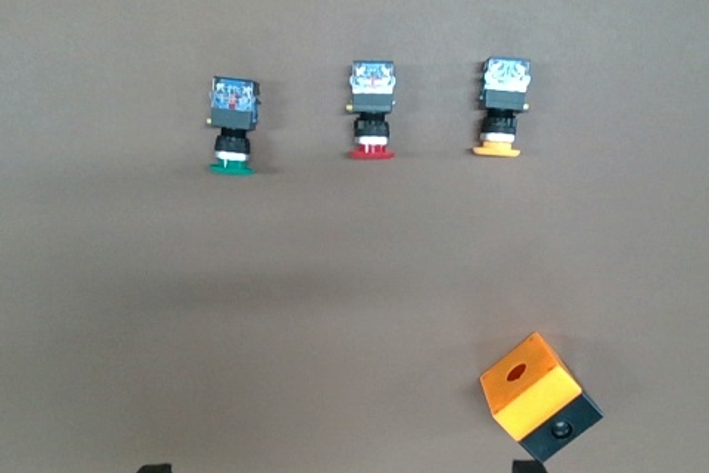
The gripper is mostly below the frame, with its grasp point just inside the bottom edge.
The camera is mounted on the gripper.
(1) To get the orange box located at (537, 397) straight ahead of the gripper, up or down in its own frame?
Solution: down
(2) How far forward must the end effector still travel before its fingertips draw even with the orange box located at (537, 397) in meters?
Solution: 0.308 m
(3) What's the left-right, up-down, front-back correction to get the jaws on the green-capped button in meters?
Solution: 0.110 m to the left; 0.133 m up; 0.328 m forward
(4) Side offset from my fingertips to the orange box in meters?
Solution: 0.145 m to the right
